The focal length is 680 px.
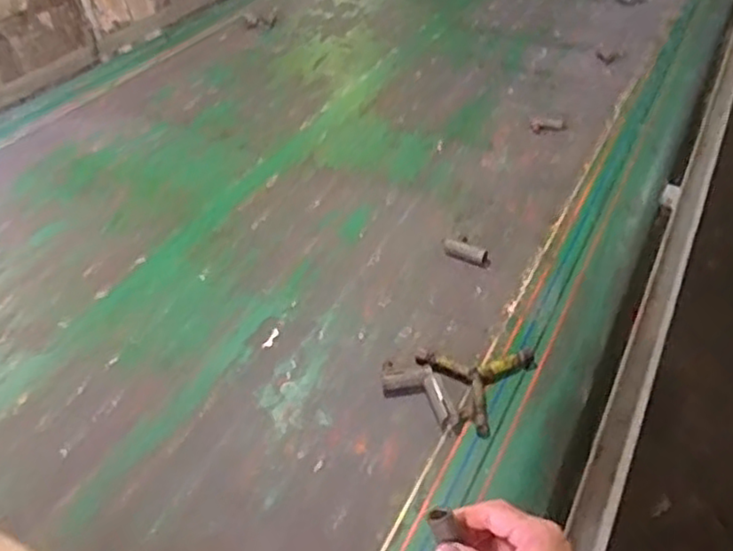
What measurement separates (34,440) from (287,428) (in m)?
0.288

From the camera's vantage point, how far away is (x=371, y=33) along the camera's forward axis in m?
1.683

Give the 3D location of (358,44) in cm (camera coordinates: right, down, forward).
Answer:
(-1.8, -55.7, 163.5)

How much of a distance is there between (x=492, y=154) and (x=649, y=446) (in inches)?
39.17

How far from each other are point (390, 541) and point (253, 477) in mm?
160

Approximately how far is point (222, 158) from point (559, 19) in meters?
0.988

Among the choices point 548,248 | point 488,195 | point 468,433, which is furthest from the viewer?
point 488,195

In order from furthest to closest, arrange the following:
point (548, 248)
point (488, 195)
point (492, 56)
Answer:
point (492, 56)
point (488, 195)
point (548, 248)

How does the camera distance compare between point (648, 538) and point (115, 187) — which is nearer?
point (115, 187)

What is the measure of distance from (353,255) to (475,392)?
30.5 cm

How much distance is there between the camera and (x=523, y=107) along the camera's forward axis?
4.387 ft

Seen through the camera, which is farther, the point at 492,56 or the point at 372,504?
the point at 492,56

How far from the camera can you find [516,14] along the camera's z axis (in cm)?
172.8

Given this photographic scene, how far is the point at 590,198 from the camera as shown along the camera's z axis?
1095 mm

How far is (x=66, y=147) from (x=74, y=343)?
0.555 m

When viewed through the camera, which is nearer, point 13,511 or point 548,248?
point 13,511

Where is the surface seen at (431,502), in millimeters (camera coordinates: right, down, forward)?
(66, 231, 689)

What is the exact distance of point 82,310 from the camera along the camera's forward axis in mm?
930

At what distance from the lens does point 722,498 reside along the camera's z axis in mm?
1675

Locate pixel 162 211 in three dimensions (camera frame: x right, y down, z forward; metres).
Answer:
(-0.330, -0.103, 1.096)

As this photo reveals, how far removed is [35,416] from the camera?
0.790 m

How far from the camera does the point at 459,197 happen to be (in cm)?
110.3

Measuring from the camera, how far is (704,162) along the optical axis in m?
1.170
